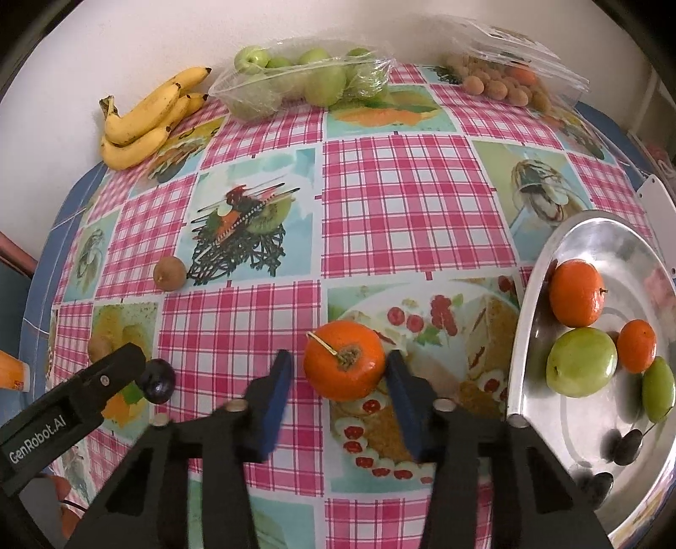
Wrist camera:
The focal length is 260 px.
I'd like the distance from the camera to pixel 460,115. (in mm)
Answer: ~182 mm
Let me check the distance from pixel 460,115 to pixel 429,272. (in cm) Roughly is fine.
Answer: ~17 cm
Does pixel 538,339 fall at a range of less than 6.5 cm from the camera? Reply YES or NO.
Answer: NO
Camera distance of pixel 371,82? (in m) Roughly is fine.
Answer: ~0.18 m
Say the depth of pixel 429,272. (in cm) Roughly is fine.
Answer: ~14 cm
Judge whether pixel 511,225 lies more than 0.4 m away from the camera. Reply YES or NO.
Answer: NO
